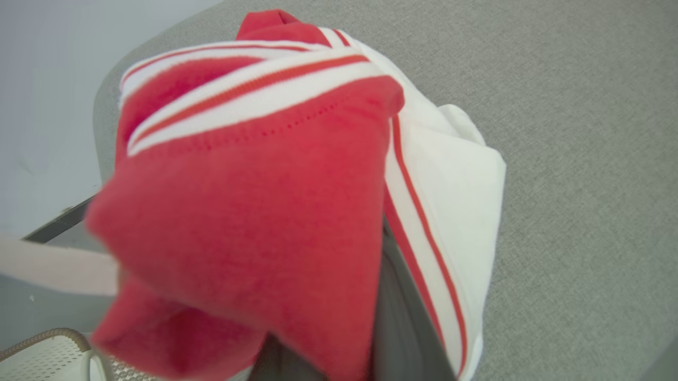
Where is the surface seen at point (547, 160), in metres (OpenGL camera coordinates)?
(0.144, 0.019, -0.178)

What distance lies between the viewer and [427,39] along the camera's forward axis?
214 mm

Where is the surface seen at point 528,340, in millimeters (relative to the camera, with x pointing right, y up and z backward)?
(112, -90, -151)

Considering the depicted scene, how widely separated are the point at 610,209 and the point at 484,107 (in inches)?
4.22

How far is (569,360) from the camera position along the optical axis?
14.7cm

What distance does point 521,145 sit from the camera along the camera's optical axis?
183 millimetres

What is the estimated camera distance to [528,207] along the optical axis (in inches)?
6.75

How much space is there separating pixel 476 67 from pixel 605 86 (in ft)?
0.324

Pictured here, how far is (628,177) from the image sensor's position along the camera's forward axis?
0.172 m

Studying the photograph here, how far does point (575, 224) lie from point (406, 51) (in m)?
0.174

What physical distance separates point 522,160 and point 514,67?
0.256 ft

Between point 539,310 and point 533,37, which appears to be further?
point 533,37

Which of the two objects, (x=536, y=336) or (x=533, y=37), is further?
(x=533, y=37)

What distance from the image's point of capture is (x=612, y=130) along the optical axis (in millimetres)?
182

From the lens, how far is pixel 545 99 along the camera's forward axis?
191 millimetres

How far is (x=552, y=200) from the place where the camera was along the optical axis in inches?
6.72

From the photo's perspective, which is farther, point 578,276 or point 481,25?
point 481,25

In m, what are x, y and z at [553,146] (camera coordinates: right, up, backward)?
(0.150, 0.029, -0.181)

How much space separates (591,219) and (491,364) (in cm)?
11.4

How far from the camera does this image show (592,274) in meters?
0.158

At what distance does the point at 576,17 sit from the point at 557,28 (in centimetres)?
2.5
